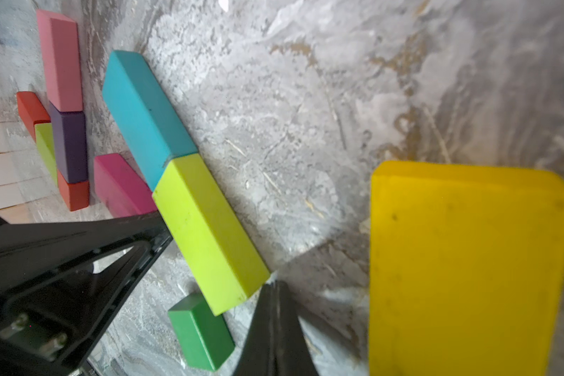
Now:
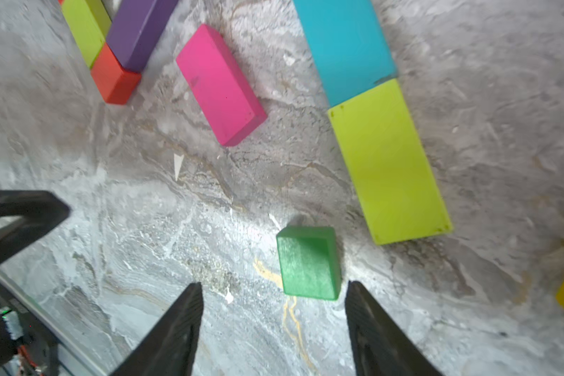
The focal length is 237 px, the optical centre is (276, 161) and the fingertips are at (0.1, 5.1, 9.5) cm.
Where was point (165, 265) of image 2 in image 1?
[144, 336]
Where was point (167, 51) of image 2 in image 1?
[92, 160]
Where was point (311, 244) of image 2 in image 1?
[195, 313]
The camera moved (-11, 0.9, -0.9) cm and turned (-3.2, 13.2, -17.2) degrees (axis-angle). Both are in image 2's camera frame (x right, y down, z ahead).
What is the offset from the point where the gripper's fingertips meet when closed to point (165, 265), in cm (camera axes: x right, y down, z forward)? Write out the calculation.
Match in image 1: (144, 336)
Lens distortion: small
Without the rotation = (144, 336) rotated by (3.2, -13.2, 17.2) degrees = (12, 287)
Disparity in x = 12 - 165 = -153 px
Pixels from centre = 12 - 276 = -264 px
Depth = (focal length * move right - pixels from centre * move ahead) / disparity = (237 * (-11) - (-264) * (-0.9)) / (-153) = (-2607 - 237.6) / (-153) = -2844.6 / (-153) = 18.6 cm
Right of the camera: about -8.7 cm
Down from the camera: about 7.6 cm
Offset = (right, down, depth) - fingertips = (-8.7, 7.6, 18.6) - (0.1, 5.1, 9.5) = (-8.8, 2.5, 9.1) cm
Between the fingers? no
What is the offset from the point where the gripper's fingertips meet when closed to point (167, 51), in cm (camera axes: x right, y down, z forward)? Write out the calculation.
Match in image 1: (92, 160)
Lens distortion: small
Without the rotation = (92, 160) rotated by (3.2, -13.2, 17.2) degrees = (-5, 67)
Disparity in x = -5 - 167 = -172 px
Pixels from centre = -5 - 276 = -281 px
Depth = (focal length * move right - pixels from centre * move ahead) / disparity = (237 * (-11) - (-281) * (-0.9)) / (-172) = (-2607 - 252.9) / (-172) = -2859.9 / (-172) = 16.6 cm
Right of the camera: about -7.6 cm
Down from the camera: about -7.2 cm
Offset = (right, down, depth) - fingertips = (-7.6, -7.2, 16.6) - (0.1, 5.1, 9.5) = (-7.7, -12.3, 7.1) cm
Between the fingers? no
